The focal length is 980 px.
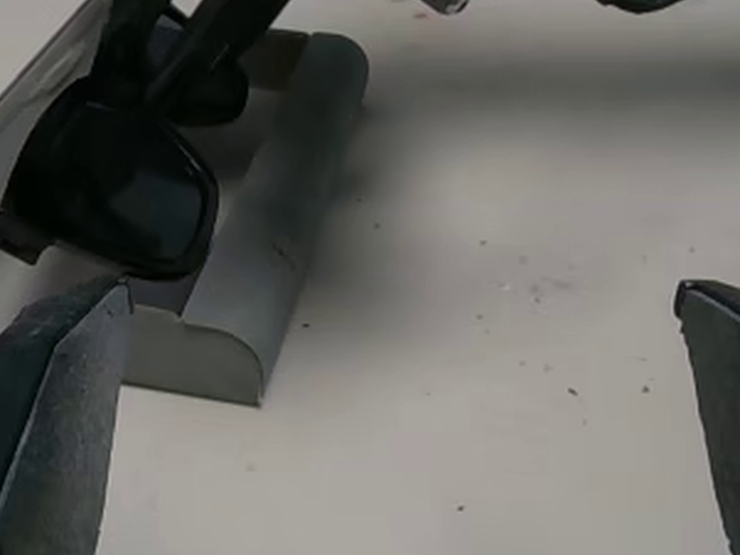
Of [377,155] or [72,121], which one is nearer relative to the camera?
[72,121]

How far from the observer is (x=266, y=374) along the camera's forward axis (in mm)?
239

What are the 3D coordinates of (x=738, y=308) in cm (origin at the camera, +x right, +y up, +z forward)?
(4.0, -0.3, 10.7)

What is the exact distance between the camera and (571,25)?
1.287ft

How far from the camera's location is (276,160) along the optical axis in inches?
10.77

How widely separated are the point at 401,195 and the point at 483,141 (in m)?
0.04

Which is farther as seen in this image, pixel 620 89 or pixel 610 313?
pixel 620 89

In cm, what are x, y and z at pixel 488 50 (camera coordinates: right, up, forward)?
(4.6, 9.0, 37.8)

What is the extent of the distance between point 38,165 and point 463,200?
133 mm

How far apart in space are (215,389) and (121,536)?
0.141 feet

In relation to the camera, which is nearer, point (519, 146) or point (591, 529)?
point (591, 529)

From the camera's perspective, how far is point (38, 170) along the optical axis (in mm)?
230

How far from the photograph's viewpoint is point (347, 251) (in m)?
0.28

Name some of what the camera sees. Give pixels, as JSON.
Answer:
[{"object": "open grey oblong glasses case", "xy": [271, 217]}]

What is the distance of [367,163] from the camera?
31.9 centimetres

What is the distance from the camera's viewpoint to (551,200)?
305 millimetres

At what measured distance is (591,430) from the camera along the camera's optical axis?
0.778ft

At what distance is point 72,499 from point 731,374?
7.0 cm
